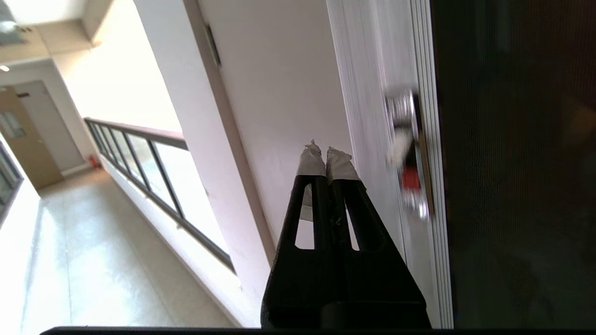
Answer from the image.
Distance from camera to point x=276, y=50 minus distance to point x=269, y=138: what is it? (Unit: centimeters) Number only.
-14.7
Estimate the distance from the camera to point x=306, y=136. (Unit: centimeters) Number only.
61.9
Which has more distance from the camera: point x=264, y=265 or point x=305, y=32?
point x=264, y=265
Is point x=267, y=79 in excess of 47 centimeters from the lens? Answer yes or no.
Yes
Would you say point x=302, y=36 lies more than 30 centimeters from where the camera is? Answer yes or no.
Yes
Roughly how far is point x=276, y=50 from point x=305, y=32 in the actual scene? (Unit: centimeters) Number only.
9.6
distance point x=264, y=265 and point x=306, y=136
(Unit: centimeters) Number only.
57.1
